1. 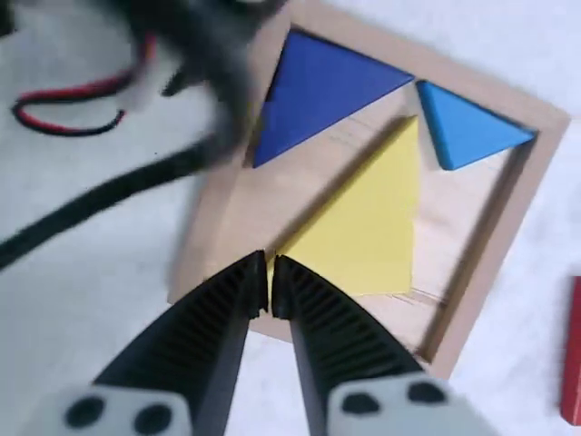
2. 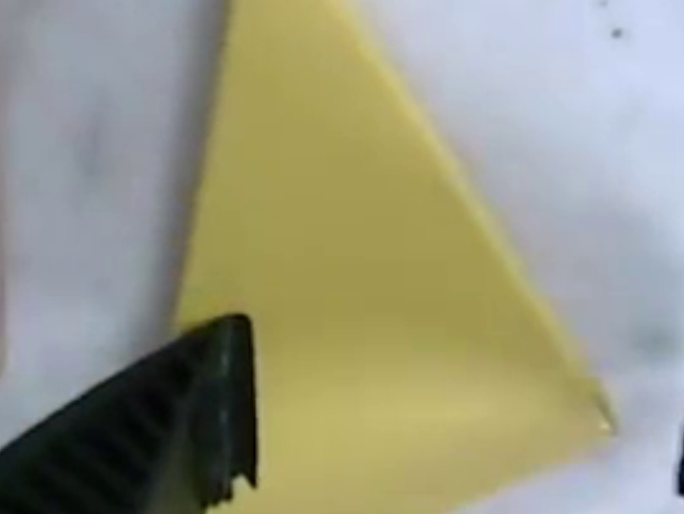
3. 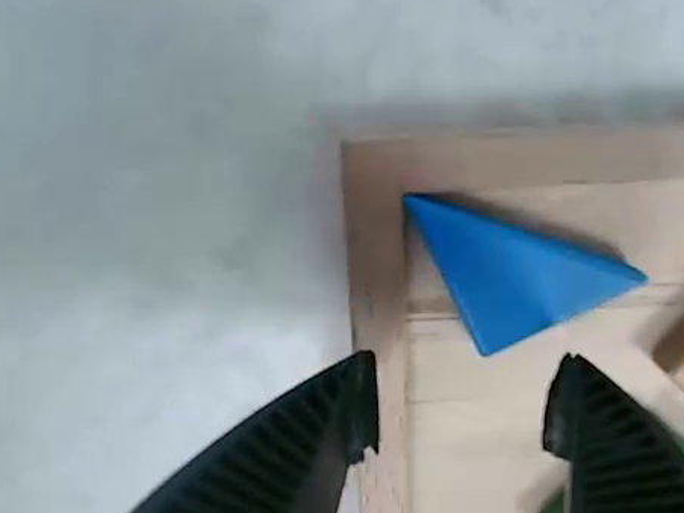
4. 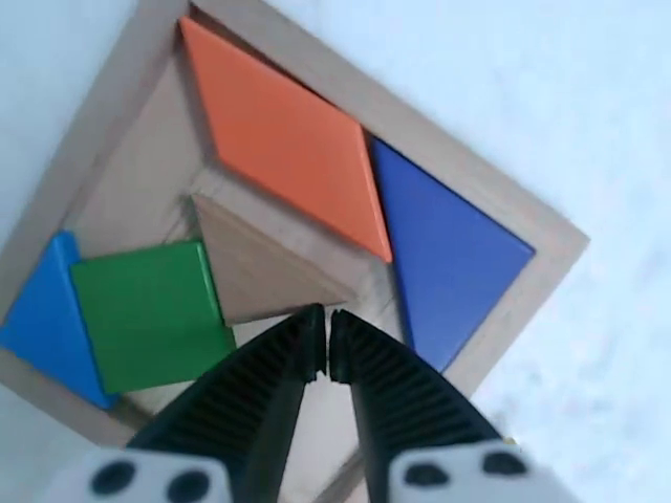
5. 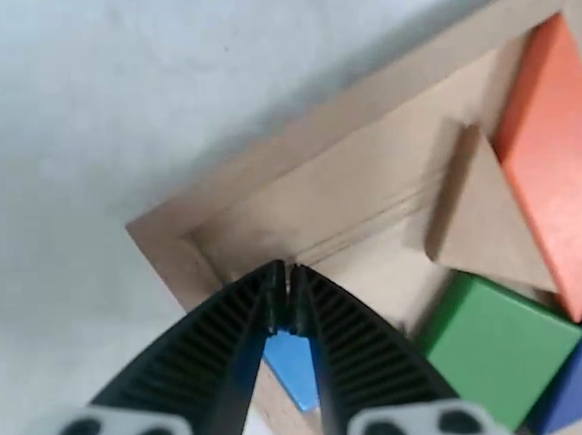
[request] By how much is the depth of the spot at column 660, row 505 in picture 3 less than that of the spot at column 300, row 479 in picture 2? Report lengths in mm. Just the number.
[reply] 47
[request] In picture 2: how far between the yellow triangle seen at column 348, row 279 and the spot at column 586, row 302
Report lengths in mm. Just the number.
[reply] 26
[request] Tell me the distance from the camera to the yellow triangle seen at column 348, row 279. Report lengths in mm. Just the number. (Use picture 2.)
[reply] 120
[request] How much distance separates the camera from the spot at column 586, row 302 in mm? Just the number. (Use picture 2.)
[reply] 125
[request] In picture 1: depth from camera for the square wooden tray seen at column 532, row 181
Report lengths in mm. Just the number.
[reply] 169
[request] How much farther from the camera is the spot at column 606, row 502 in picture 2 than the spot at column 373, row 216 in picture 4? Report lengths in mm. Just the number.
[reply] 21
